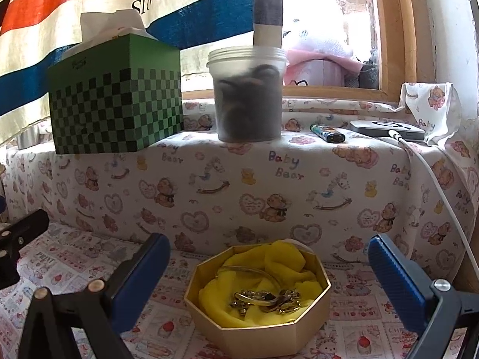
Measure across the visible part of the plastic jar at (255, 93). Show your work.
Physical size ≈ 7.6 cm
Opposite edges: (214, 95), (281, 92)
Size in pixels = √((281 − 214)² + (95 − 92)²) = 67 px
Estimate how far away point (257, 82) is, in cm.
23.9
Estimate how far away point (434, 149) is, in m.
0.220
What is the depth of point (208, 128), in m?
0.347
